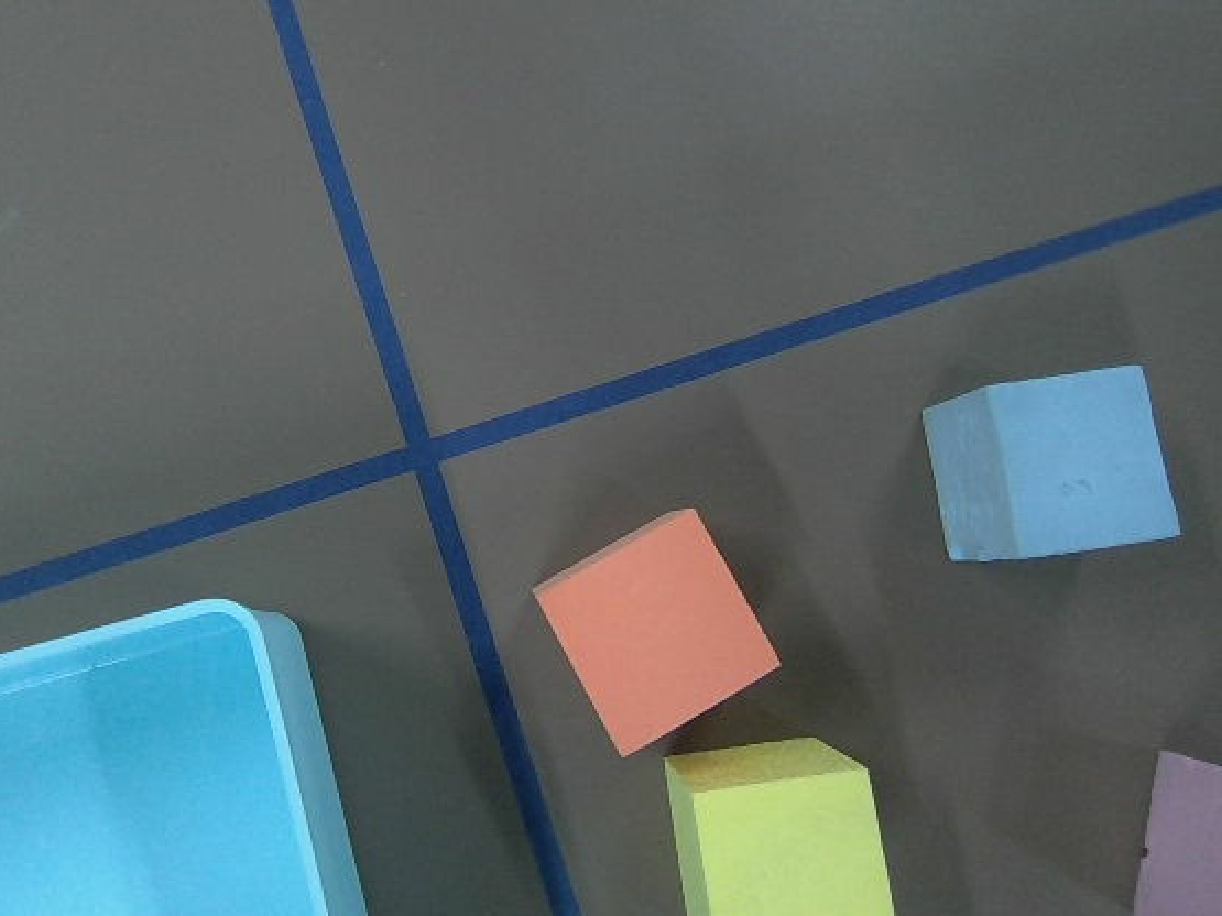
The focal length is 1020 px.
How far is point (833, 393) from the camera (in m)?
0.417
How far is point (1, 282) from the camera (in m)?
0.414
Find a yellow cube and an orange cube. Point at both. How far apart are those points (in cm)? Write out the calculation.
Yellow cube: at (776, 829), depth: about 33.2 cm
Orange cube: at (657, 630), depth: about 34.4 cm
Gap across the image: about 7.2 cm
Depth gap = 34.4 - 33.2 = 1.2 cm
Total distance = sqrt(gap across the image^2 + depth gap^2) = sqrt(7.2^2 + 1.2^2) = 7.3 cm
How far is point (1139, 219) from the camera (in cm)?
43.1
